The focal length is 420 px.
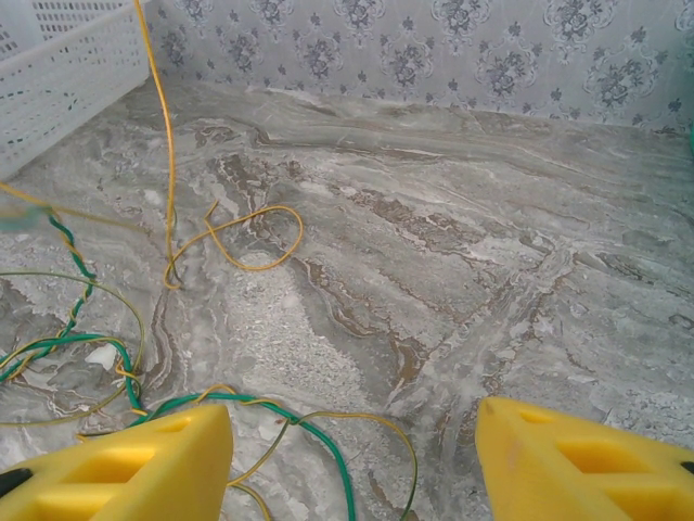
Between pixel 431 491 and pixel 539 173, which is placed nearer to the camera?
pixel 431 491

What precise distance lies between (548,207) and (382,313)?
18.0 cm

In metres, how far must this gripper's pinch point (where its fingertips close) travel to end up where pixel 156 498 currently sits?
0.043

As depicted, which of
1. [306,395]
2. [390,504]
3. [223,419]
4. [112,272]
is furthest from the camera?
[112,272]

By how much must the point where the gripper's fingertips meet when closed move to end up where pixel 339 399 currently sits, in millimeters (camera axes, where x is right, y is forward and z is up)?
(-6, 151, -45)

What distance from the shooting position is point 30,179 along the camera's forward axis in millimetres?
439

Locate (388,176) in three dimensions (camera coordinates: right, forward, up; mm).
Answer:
(38, 404, 80)

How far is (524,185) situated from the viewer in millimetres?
381

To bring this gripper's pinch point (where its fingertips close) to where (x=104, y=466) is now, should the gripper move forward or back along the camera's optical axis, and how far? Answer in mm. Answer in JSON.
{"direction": "back", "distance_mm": 22}

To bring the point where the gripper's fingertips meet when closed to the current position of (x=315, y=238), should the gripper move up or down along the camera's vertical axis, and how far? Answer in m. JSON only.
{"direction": "up", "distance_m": 0.054}

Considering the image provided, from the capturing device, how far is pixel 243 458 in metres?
0.224

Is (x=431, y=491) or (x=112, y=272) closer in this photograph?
(x=431, y=491)

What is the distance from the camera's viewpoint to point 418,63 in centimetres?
50.5

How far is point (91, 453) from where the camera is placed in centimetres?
7.0

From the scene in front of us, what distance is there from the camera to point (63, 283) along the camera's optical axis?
32.6cm

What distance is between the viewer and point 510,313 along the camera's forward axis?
0.281 meters

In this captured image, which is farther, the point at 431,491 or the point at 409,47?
the point at 409,47

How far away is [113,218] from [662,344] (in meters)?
0.434

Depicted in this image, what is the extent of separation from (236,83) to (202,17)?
9.1cm

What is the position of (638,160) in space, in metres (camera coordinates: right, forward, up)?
(0.276, 0.399, 0.096)

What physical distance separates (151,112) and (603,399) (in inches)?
22.28

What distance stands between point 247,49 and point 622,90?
0.458 m

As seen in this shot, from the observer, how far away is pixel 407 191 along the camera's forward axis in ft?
1.263

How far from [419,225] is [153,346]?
21.8 centimetres

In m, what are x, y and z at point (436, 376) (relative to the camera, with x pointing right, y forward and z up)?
(0.052, 0.252, -0.068)

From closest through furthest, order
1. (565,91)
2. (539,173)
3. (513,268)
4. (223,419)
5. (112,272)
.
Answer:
(223,419)
(513,268)
(112,272)
(539,173)
(565,91)

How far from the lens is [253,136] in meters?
0.476
